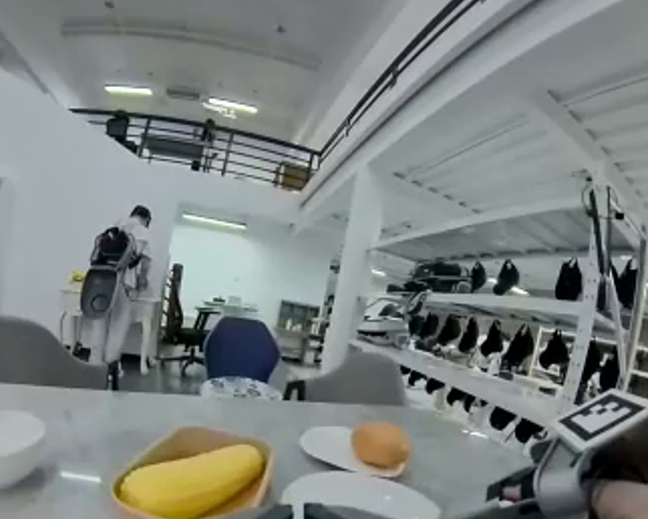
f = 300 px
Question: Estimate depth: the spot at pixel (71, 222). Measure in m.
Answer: About 2.65 m

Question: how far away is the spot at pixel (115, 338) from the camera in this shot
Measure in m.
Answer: About 2.20 m

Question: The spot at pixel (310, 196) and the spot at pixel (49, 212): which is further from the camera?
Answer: The spot at pixel (310, 196)

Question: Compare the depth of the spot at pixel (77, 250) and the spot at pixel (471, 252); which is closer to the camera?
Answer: The spot at pixel (471, 252)

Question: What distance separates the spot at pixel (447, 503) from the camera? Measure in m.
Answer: About 0.28 m

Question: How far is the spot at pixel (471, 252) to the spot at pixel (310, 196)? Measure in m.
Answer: About 2.88 m

